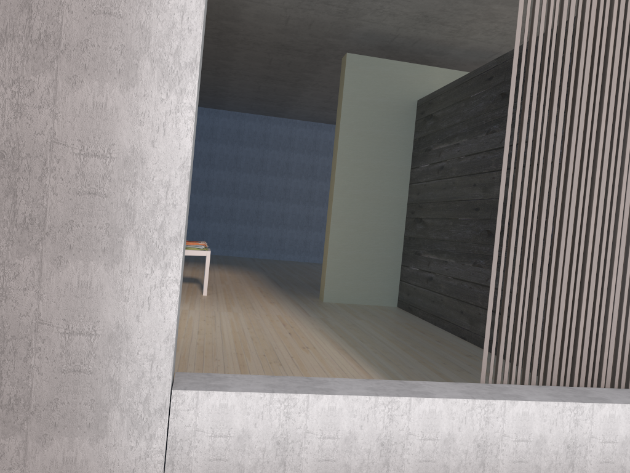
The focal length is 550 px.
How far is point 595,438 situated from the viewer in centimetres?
188

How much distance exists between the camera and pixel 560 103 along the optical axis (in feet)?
6.71

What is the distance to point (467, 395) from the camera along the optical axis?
183 centimetres

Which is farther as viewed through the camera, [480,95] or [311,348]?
[480,95]

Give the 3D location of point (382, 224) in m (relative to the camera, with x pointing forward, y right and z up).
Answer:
(5.62, 0.70, 0.12)

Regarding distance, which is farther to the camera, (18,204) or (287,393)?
(287,393)

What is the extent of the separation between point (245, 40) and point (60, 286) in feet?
17.1

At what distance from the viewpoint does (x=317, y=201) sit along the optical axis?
10830 mm

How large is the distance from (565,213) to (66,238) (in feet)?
5.65

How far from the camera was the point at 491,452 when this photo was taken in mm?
1805

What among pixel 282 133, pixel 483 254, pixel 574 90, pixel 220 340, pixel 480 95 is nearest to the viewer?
pixel 574 90

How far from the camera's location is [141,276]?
156cm

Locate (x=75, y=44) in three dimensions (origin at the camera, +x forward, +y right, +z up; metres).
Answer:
(1.50, -0.66, 0.53)

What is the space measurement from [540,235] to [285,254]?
29.0ft

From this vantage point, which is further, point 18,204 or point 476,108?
point 476,108

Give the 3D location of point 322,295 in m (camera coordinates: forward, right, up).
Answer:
(5.57, 0.08, -0.61)

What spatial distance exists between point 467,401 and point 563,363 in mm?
542

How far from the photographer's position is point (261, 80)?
26.0 ft

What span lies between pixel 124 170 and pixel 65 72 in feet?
1.00

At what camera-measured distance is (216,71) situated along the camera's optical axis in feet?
25.1

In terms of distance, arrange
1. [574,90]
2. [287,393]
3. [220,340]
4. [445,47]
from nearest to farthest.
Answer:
[287,393] < [574,90] < [220,340] < [445,47]

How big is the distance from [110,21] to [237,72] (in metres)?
6.30

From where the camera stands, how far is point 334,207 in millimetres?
5509
